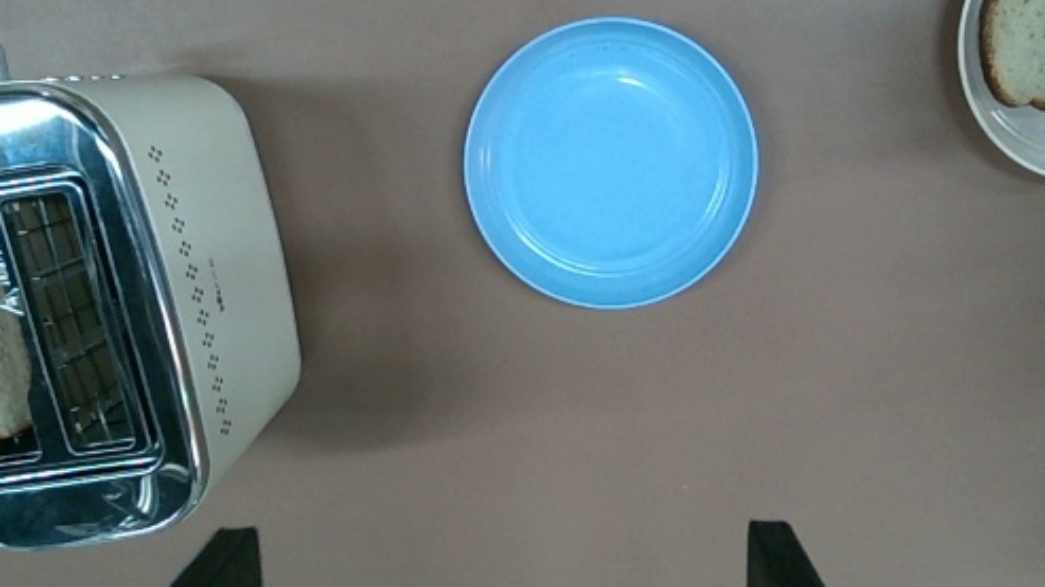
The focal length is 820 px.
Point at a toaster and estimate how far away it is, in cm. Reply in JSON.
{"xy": [111, 193], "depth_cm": 40.6}
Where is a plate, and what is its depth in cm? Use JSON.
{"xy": [609, 140], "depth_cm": 57.1}
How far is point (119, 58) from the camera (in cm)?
57.1
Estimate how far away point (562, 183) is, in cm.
57.7
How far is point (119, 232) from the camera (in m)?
0.412
